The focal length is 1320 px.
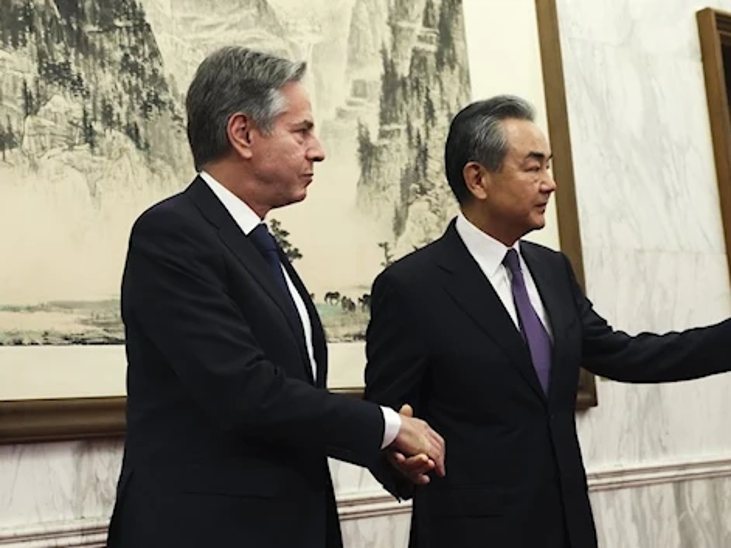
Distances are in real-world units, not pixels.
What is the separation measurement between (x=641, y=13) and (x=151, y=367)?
279cm

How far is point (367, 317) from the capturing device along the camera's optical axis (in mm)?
3421

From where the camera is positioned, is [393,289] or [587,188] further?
[587,188]

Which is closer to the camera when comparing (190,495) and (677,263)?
(190,495)

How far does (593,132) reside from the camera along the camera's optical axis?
4.11 metres

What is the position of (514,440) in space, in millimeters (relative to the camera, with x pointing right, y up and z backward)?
(288, -321, -2542)

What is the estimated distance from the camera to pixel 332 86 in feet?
11.4

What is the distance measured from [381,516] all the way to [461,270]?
3.05 feet

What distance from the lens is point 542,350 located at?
265 centimetres

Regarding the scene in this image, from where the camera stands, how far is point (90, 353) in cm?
290

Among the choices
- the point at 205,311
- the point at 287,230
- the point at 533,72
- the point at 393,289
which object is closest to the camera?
the point at 205,311

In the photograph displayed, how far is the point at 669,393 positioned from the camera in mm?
4165

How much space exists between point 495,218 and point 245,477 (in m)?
0.98

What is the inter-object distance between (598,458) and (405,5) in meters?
1.44

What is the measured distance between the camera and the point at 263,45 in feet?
11.0

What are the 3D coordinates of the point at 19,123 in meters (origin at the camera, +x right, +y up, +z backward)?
(-0.75, 0.33, -2.88)

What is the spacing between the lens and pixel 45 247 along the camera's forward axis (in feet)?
9.46

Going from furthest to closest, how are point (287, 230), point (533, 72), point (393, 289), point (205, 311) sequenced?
1. point (533, 72)
2. point (287, 230)
3. point (393, 289)
4. point (205, 311)

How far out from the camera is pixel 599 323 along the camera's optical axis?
2879 mm

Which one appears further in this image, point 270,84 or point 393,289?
point 393,289

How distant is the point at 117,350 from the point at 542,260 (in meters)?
0.96

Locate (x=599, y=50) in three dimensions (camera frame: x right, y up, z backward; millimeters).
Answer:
(750, 715, -4195)

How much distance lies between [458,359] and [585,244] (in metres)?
1.53
